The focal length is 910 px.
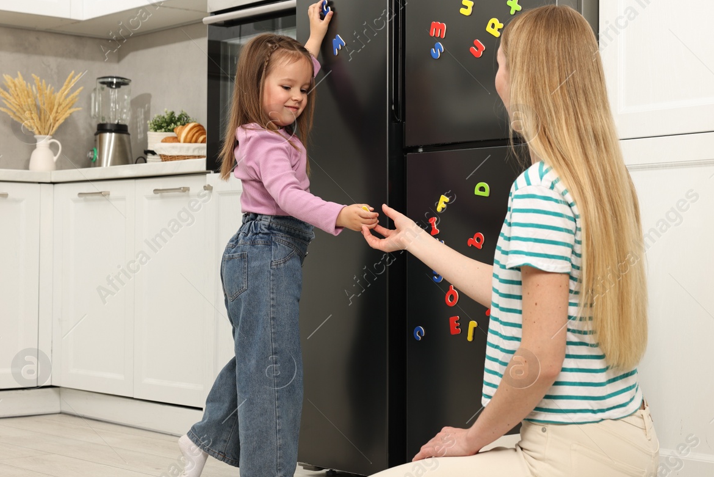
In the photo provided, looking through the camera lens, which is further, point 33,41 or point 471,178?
point 33,41

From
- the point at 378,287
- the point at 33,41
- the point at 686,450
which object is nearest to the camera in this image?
the point at 686,450

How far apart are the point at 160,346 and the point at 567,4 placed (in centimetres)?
183

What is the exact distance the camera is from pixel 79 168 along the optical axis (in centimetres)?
398

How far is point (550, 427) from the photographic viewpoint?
151 centimetres

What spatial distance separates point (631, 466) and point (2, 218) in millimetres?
2739

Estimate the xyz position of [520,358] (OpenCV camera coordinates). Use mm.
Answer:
(263, 193, 1451)

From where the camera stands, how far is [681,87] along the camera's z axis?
1.91 meters

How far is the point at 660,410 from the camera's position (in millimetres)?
1928

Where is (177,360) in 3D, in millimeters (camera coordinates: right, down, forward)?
(-599, 406, 3077)

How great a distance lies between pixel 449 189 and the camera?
2159 millimetres

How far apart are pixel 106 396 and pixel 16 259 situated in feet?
2.10

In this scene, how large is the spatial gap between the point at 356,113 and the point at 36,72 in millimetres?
2341

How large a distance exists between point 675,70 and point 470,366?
2.60 feet

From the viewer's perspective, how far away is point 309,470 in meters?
2.53

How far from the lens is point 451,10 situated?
2151 millimetres

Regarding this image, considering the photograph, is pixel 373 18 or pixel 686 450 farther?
pixel 373 18

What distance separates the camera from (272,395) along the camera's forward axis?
2.15 meters

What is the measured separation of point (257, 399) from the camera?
7.05 feet

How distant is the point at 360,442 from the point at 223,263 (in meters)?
0.57

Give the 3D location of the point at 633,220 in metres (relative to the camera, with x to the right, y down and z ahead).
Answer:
(0.48, -0.03, 1.56)

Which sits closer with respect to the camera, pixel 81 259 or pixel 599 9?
pixel 599 9

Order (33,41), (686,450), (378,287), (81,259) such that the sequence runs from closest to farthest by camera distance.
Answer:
(686,450), (378,287), (81,259), (33,41)
